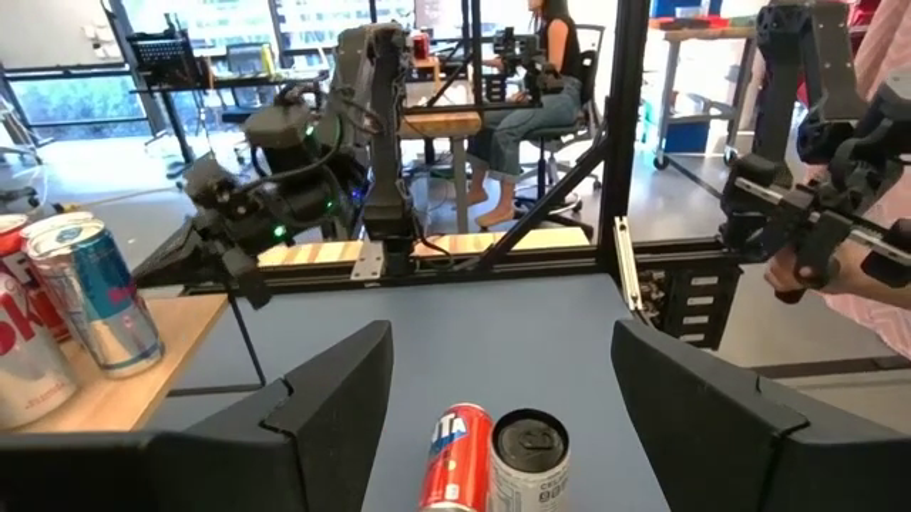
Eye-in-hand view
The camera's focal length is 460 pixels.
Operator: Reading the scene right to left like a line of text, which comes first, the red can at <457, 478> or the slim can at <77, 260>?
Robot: the red can
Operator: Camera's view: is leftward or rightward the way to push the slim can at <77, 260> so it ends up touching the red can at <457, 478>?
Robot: rightward
